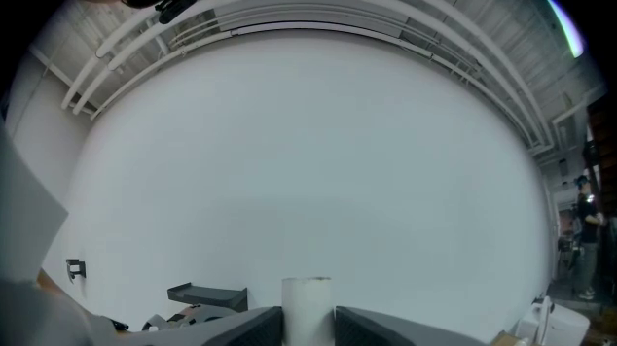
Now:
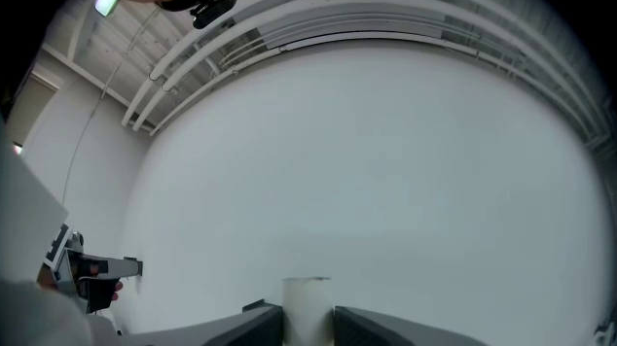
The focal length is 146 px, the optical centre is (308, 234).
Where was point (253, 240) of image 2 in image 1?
[178, 225]
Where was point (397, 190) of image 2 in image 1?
[307, 174]
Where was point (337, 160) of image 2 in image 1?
[255, 147]
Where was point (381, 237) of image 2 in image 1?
[289, 216]
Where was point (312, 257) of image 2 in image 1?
[229, 237]
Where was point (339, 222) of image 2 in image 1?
[251, 204]
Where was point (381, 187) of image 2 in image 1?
[291, 171]
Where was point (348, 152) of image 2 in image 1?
[267, 138]
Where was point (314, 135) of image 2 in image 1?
[239, 122]
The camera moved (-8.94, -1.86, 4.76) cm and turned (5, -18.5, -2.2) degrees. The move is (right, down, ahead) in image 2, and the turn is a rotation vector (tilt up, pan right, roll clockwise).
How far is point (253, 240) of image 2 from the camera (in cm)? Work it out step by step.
In image 1: (178, 225)
Lens distortion: too large to triangulate
Depth ≈ 38.1 cm
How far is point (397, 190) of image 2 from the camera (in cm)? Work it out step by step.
In image 1: (307, 174)
Lens distortion: too large to triangulate
Depth ≈ 30.2 cm
